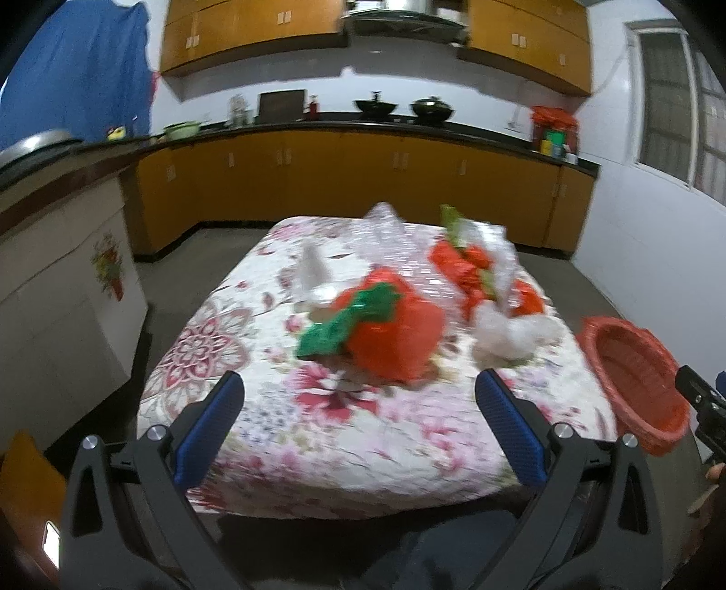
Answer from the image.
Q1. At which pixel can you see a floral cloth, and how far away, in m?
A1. 399,427, 0.23 m

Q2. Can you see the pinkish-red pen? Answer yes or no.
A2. no

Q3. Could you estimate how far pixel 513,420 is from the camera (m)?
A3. 0.08

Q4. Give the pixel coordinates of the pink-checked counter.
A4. no pink-checked counter in view

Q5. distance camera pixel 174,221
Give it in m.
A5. 1.58

